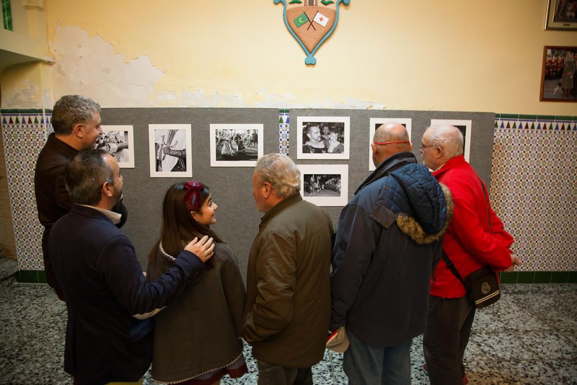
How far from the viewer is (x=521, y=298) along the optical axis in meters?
3.89

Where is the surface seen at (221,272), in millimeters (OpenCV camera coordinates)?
(-327, 387, 1587)

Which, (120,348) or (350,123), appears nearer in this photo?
(120,348)

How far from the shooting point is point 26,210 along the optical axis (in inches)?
158

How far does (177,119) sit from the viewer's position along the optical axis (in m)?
3.71

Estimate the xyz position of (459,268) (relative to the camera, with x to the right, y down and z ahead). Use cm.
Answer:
(108, 48, 206)

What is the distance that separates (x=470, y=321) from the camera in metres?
2.27

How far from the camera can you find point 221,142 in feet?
12.3

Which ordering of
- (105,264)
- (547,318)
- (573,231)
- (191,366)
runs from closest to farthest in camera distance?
(105,264)
(191,366)
(547,318)
(573,231)

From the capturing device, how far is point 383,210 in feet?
5.21

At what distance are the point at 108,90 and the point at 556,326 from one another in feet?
17.9

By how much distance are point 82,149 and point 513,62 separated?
15.3ft

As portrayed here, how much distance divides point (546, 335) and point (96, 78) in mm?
5464

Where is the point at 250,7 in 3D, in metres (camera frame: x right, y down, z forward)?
(-0.44, -2.12, 3.74)

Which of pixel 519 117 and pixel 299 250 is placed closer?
pixel 299 250

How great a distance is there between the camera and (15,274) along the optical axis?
4.12 metres

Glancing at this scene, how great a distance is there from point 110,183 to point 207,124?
7.82 ft

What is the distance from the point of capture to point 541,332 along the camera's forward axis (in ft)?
10.5

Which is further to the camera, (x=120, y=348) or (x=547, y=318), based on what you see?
(x=547, y=318)

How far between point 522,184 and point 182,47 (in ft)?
14.8

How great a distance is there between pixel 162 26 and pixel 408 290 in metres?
3.77

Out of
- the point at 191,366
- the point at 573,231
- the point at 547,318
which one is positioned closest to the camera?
the point at 191,366

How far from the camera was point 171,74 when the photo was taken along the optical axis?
3818mm
